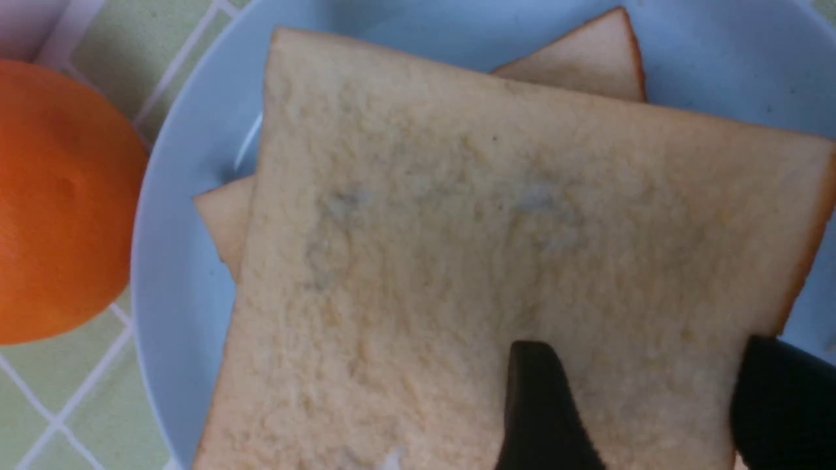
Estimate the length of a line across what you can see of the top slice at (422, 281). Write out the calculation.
Physical span ≈ 10.1 cm
Opposite edges: (243, 249), (747, 340)
Span in pixels = √((747 - 243)² + (340 - 249)²) = 512 px
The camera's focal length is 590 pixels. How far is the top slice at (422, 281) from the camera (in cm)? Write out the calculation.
Distance = focal length × physical span / span in pixels = 590 × 10.1 / 512 = 11.6 cm
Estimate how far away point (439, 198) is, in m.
0.118
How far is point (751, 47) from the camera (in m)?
0.123
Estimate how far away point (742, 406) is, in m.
0.112
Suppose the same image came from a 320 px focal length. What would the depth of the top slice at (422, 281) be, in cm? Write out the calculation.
Distance = focal length × physical span / span in pixels = 320 × 10.1 / 512 = 6.3 cm
